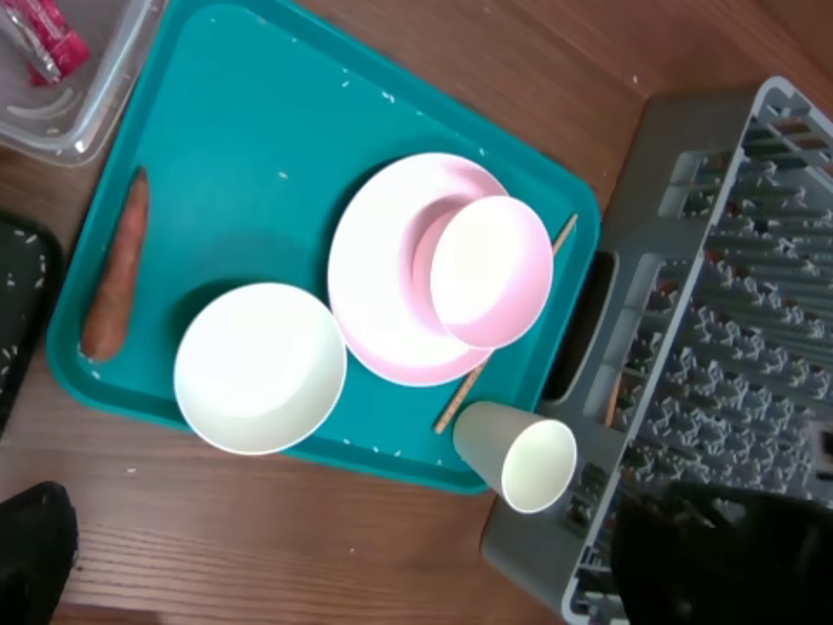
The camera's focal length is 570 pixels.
I'm trying to aim at the teal tray located at (276, 111) — tell me the sideways and up/down shift.
[A] right: 4.9 cm; down: 2.6 cm
[B] left: 4.9 cm; down: 2.6 cm
[C] left: 4.9 cm; up: 2.6 cm
[D] right: 4.9 cm; up: 2.6 cm
-> [C]
Relative to the hand, does the white bowl located at (261, 363) fall on the left or right?
[A] left
[B] right
-> [A]
70 cm forward along the gripper axis — would that still leave it short of the white bowl located at (261, 363)?
[A] No
[B] Yes
-> [A]
would 61 cm of forward travel leave the gripper short of the teal tray located at (276, 111)
[A] Yes
[B] No
-> [B]
